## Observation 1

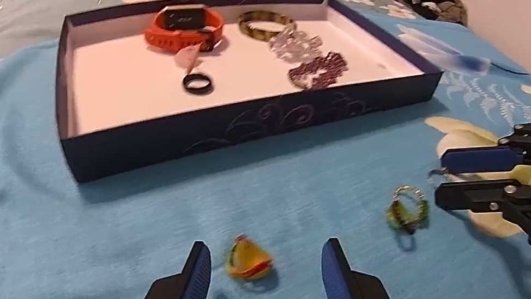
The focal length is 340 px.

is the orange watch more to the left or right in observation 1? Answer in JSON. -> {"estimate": "left"}
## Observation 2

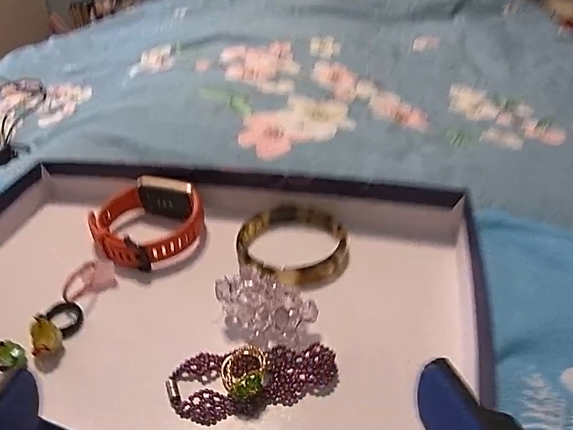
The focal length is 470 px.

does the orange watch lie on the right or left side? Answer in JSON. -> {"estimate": "left"}
